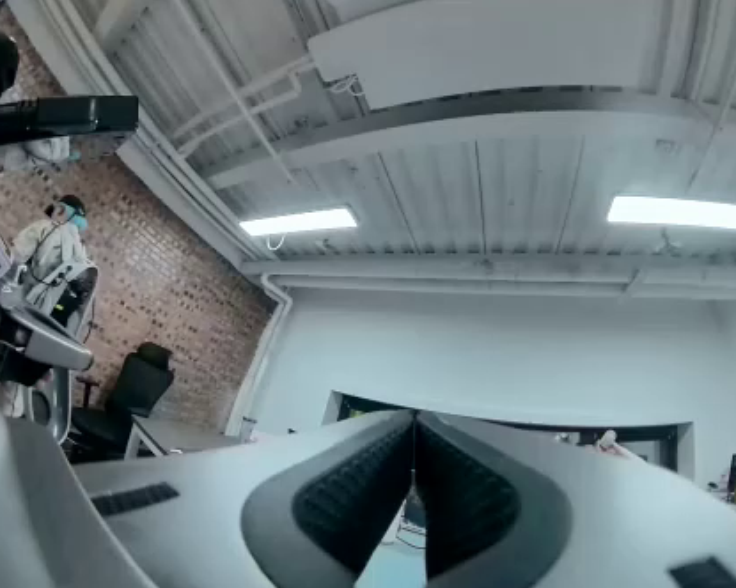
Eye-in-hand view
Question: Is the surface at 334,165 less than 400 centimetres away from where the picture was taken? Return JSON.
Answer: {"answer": true}

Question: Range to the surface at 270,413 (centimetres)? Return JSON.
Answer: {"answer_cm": 292.2}

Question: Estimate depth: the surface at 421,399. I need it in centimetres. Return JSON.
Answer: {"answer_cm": 243.7}

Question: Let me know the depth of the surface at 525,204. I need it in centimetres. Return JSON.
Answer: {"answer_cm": 186.3}

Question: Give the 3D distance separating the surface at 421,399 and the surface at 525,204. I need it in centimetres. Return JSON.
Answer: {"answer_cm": 200.2}

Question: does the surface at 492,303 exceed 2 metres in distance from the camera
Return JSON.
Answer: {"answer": true}

